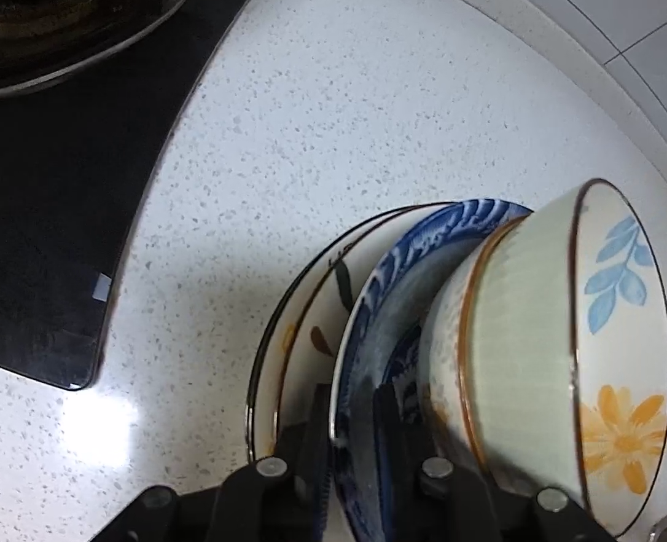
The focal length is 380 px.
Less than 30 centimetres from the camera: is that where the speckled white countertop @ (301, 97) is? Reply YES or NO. YES
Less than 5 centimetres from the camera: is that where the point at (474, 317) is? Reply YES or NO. NO
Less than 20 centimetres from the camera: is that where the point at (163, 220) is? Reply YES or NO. YES
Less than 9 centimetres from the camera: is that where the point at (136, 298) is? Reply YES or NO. NO
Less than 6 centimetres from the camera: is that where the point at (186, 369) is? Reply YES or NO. NO
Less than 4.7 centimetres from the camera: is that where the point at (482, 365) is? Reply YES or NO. NO
